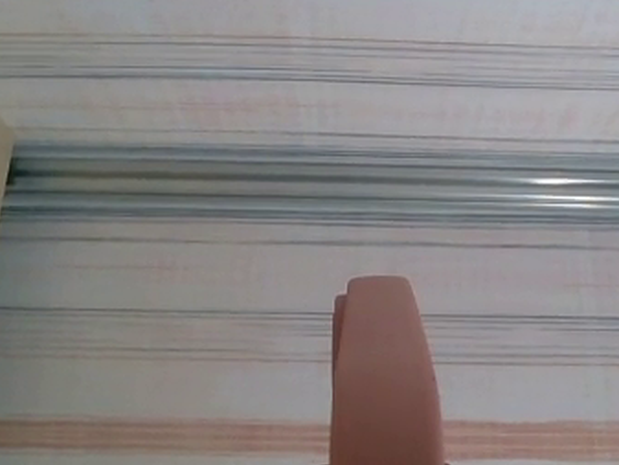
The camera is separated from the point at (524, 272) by 28.0 inches.
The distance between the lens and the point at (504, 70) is 22.5 inches.
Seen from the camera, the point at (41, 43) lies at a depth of 22.6 inches.
